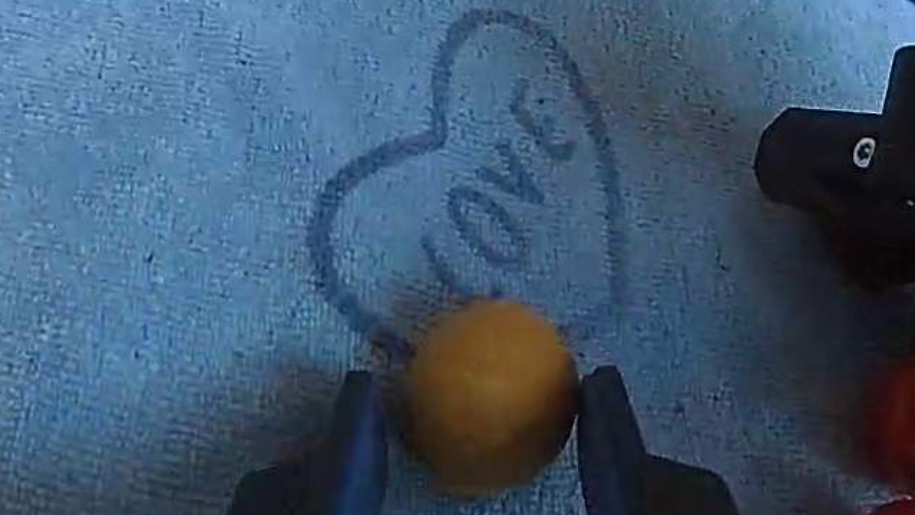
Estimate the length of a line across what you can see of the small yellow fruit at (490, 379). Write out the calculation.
Real size ≈ 2.7 cm
Edge pixels: (490, 301), (490, 494)
Size in pixels = 494 - 301 = 193 px
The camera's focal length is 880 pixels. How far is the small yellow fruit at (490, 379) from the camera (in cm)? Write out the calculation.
Depth = focal length * real size / size in pixels = 880 * 2.7 / 193 = 12.3 cm
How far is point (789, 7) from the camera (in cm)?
22.5
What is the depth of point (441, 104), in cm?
16.5
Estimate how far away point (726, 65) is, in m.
0.201
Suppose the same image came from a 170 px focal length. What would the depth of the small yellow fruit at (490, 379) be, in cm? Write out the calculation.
Depth = focal length * real size / size in pixels = 170 * 2.7 / 193 = 2.4 cm
